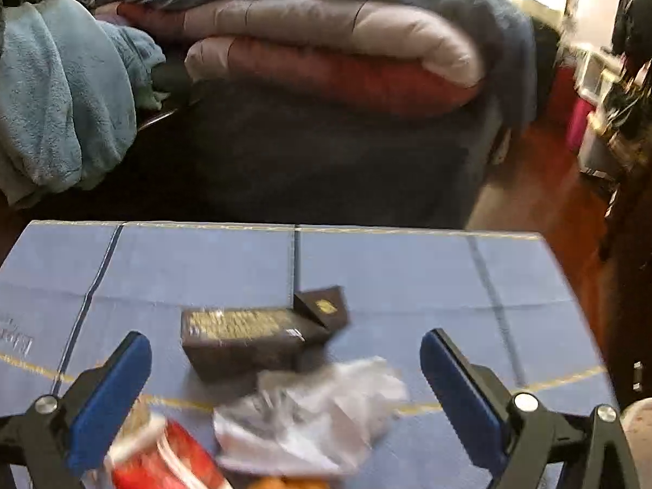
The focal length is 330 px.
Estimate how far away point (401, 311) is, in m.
0.231
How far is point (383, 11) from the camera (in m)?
0.359
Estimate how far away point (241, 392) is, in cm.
18.9
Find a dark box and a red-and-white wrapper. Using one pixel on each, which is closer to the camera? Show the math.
Dark box: pixel (246, 342), depth ≈ 16.1 cm
Red-and-white wrapper: pixel (170, 477), depth ≈ 12.2 cm
Depths: 12.2 < 16.1
Answer: red-and-white wrapper
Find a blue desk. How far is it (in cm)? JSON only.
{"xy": [395, 269], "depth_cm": 26.0}
